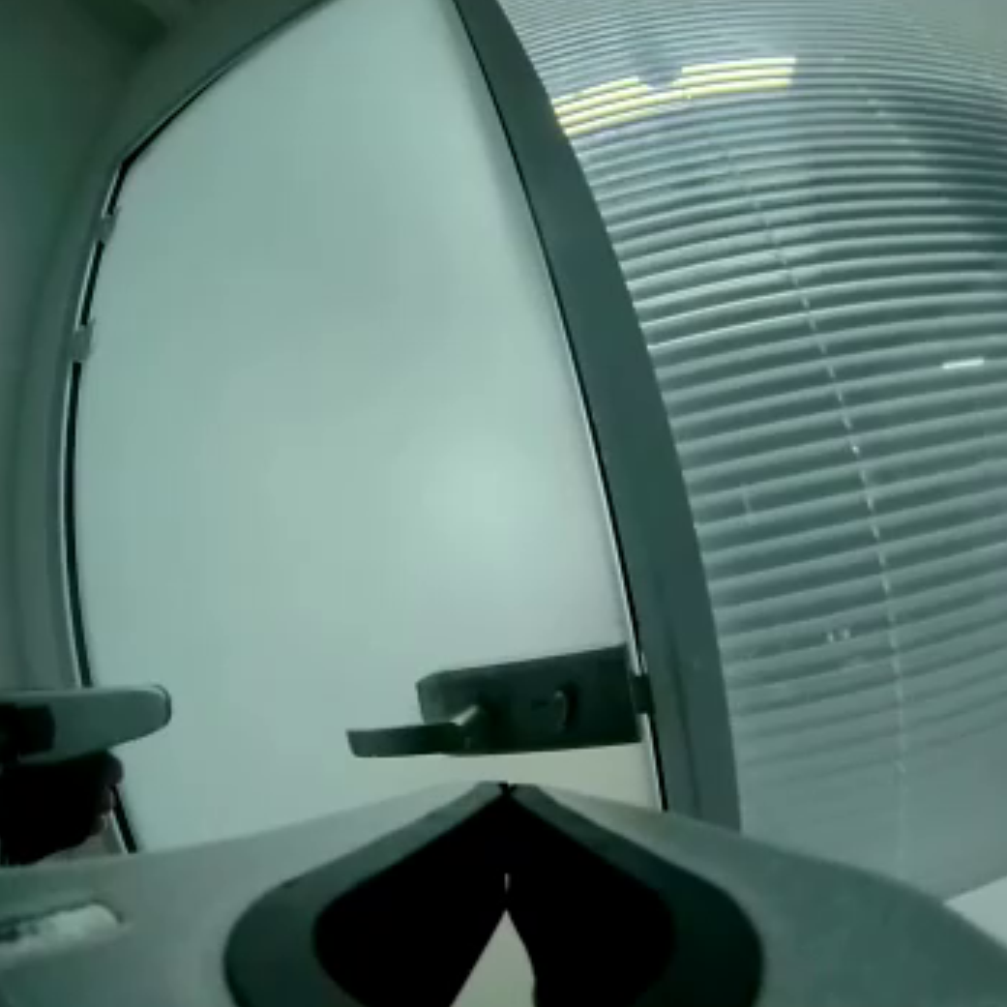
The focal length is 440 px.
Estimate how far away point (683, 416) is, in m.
0.325
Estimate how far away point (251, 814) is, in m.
0.454
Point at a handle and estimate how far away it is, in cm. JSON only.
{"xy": [506, 700], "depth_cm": 34.3}
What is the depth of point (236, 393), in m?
0.456
